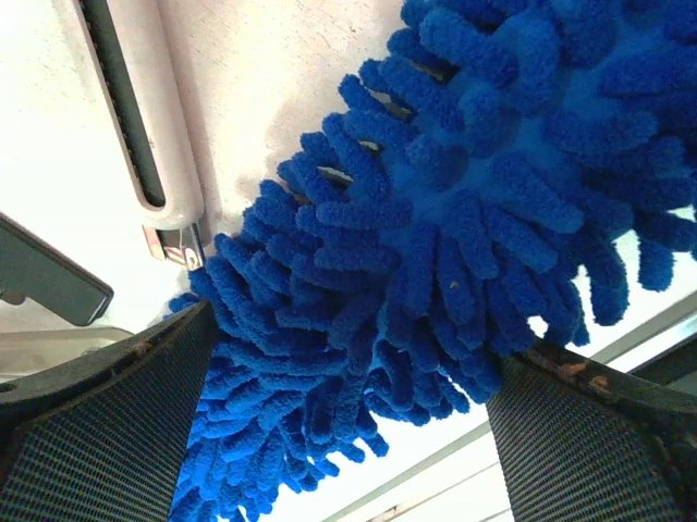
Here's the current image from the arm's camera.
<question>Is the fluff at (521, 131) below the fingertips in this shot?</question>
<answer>no</answer>
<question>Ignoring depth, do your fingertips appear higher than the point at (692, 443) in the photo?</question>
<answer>yes</answer>
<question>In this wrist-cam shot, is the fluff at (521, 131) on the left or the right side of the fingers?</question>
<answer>right</answer>
